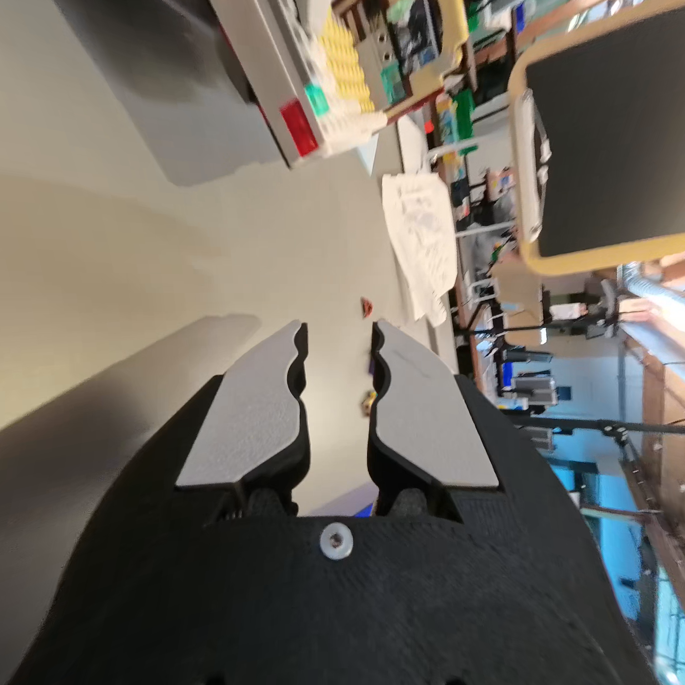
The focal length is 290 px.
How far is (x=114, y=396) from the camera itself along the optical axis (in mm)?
112

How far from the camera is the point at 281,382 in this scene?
0.090 m

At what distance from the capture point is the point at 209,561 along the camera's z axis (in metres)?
0.047

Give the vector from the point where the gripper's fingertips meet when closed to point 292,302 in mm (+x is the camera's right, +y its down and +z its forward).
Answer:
(-34, -20, 59)

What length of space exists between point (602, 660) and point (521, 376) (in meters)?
2.986

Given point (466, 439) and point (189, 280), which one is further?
point (189, 280)

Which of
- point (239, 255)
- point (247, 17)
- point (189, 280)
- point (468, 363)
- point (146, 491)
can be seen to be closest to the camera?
point (146, 491)

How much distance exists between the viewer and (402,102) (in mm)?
173

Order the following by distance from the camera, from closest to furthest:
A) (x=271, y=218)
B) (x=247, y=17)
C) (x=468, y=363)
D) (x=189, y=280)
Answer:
(x=247, y=17), (x=189, y=280), (x=271, y=218), (x=468, y=363)

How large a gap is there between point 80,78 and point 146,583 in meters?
0.168

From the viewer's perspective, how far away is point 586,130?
0.420 m

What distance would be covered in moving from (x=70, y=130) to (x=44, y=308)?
68 millimetres

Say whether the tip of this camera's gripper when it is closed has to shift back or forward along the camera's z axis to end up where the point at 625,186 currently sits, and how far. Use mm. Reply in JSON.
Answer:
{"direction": "forward", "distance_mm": 277}

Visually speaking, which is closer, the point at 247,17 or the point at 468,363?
the point at 247,17

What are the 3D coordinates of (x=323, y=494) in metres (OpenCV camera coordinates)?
(-0.014, 0.114, 0.217)

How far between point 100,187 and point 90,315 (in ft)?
0.169

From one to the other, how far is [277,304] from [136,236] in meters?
0.083

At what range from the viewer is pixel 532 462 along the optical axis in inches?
2.64

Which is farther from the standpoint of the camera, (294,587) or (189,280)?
(189,280)

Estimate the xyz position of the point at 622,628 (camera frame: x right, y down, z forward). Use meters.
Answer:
(0.043, 0.043, 0.044)

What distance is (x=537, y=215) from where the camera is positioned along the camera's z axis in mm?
449

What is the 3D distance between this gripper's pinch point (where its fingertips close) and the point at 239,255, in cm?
7.6

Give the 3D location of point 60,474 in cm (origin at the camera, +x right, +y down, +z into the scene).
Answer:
(-9.6, 4.5, 9.8)

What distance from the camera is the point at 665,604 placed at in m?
4.759

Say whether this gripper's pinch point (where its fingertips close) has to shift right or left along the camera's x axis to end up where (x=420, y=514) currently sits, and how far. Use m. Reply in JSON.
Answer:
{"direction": "right", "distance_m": 0.016}

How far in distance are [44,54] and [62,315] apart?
93mm

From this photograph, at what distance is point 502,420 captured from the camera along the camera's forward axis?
7.7 centimetres
